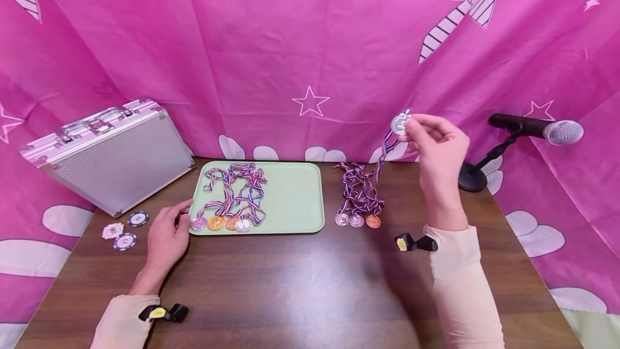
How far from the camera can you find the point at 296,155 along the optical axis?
646 millimetres

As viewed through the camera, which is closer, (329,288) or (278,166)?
(329,288)

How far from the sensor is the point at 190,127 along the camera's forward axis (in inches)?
21.59

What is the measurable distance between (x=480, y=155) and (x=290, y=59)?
636 mm

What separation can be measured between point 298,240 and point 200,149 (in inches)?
14.30

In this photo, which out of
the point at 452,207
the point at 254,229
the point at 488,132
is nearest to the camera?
the point at 452,207

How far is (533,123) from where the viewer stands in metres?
0.490

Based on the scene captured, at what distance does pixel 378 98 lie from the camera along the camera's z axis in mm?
481

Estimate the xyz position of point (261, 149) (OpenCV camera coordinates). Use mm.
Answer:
(-152, -74, 621)

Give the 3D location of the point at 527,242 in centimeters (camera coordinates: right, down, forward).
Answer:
(51.1, 18.6, 58.3)

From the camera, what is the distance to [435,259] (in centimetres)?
35.0

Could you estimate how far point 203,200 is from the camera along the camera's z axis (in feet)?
1.820

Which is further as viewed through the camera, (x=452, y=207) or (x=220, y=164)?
(x=220, y=164)

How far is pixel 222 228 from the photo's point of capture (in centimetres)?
52.4

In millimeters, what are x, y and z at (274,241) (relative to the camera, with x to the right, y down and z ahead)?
(-101, 165, 528)

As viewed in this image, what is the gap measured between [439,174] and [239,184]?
18.00 inches

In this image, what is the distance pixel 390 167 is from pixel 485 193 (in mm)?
281

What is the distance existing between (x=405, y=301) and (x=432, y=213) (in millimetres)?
263

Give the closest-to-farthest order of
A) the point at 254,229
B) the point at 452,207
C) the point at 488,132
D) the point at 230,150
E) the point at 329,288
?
the point at 452,207 → the point at 329,288 → the point at 254,229 → the point at 230,150 → the point at 488,132

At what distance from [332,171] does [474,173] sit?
0.422 metres

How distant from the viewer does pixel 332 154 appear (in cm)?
67.0

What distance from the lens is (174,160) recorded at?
0.538 meters

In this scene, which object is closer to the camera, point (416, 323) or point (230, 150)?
point (416, 323)
